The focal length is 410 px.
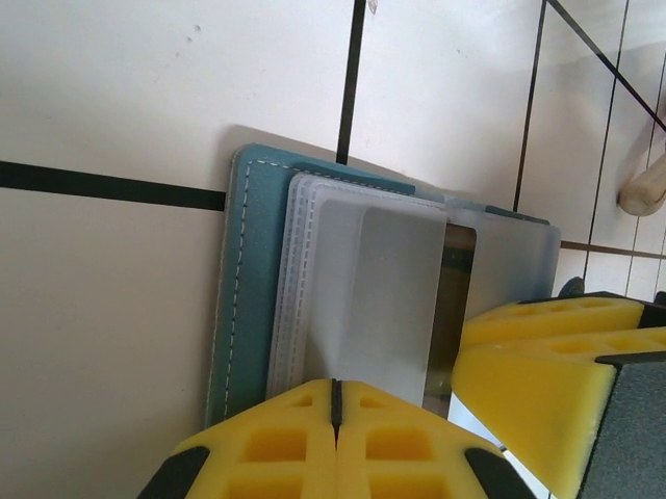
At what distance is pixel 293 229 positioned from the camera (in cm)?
8.8

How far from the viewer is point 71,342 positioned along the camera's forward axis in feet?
0.231

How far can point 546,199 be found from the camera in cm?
19.0

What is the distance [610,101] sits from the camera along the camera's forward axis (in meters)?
0.230

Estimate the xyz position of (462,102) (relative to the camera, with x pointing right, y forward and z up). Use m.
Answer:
(0.044, 0.137, 0.050)

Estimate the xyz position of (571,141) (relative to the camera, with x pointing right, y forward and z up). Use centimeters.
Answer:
(11.9, 20.2, 5.4)

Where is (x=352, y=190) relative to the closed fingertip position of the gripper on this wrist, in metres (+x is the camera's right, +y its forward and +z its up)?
(0.003, 0.001, 0.048)

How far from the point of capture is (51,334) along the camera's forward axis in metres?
0.068

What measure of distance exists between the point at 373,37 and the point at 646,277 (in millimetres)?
358

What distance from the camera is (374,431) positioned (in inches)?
2.74

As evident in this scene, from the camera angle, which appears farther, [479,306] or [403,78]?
[479,306]

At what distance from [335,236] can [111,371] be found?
5.1 centimetres

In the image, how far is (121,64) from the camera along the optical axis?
0.070 meters

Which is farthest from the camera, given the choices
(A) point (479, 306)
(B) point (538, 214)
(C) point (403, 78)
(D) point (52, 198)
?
(B) point (538, 214)

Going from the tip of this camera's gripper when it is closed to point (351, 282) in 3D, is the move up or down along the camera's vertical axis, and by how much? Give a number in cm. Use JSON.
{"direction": "up", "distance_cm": 2.7}

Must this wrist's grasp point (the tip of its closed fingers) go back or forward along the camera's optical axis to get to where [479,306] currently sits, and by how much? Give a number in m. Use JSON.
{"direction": "forward", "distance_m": 0.050}

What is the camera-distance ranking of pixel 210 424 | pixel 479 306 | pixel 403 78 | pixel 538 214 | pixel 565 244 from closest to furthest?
pixel 210 424 < pixel 403 78 < pixel 479 306 < pixel 538 214 < pixel 565 244

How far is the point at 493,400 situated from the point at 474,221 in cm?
5.5

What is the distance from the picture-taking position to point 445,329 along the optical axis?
12.9 centimetres

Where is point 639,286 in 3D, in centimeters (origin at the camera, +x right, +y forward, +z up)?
(25.1, 33.2, -2.8)

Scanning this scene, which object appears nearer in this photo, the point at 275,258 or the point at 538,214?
the point at 275,258

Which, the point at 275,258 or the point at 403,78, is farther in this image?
the point at 403,78

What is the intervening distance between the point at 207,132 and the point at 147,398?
0.054m

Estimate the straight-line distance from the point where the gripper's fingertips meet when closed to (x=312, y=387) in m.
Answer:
0.011

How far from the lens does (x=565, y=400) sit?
9.6cm
